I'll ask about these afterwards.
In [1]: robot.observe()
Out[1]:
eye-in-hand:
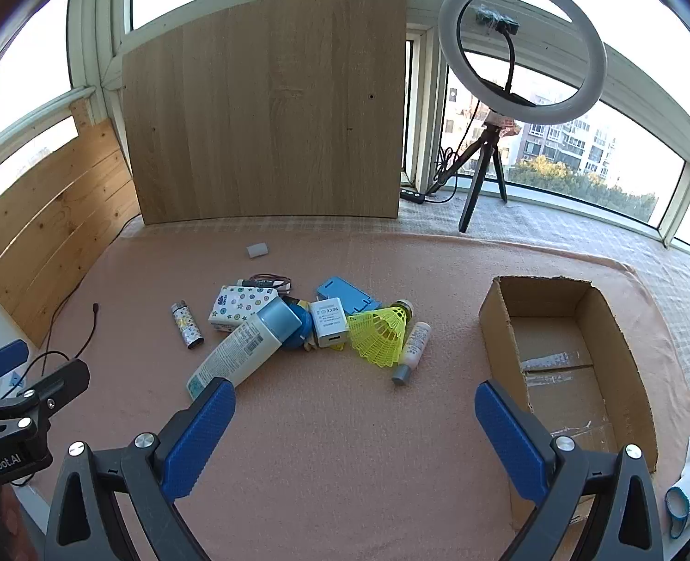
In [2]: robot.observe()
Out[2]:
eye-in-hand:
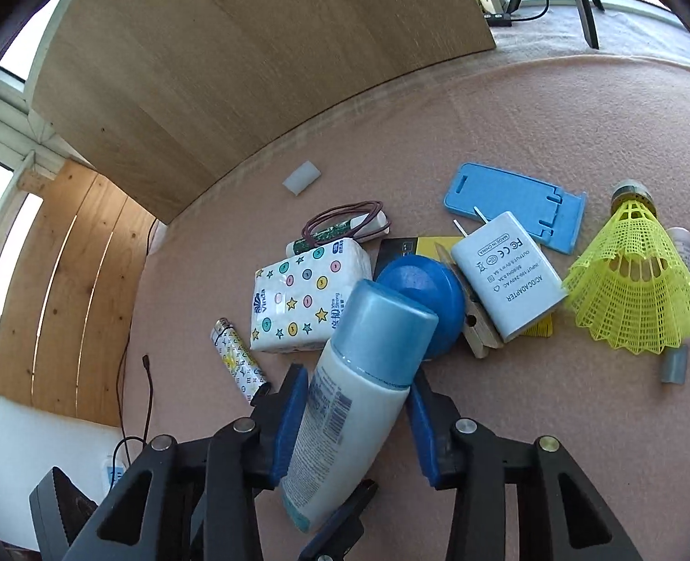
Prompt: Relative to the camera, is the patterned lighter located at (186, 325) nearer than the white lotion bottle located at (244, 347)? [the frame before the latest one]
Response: no

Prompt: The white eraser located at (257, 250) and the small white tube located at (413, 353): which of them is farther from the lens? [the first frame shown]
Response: the white eraser

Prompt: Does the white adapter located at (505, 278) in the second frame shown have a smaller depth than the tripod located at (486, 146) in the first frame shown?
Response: yes

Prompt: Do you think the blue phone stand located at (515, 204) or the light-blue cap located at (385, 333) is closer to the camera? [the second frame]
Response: the light-blue cap

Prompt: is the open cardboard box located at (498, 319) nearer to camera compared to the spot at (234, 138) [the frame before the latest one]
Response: yes

